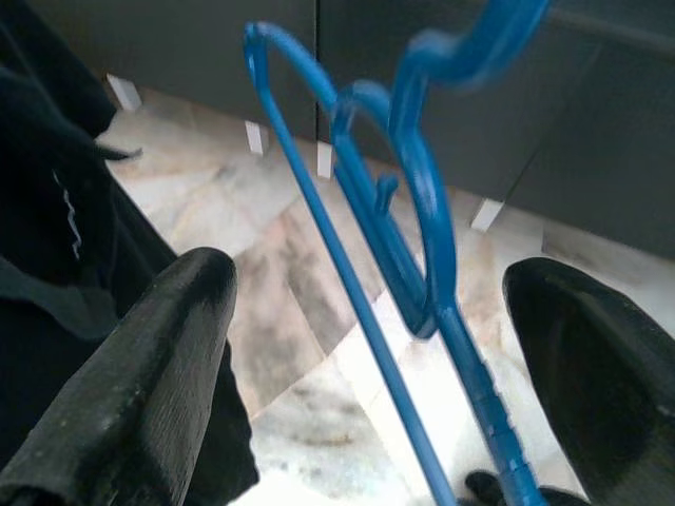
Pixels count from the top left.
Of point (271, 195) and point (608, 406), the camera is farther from point (271, 195).
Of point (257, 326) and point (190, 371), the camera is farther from point (257, 326).
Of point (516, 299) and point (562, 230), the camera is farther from point (562, 230).
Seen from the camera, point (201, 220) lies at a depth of 1.028 m.
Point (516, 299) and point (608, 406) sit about 0.033 m from each other.
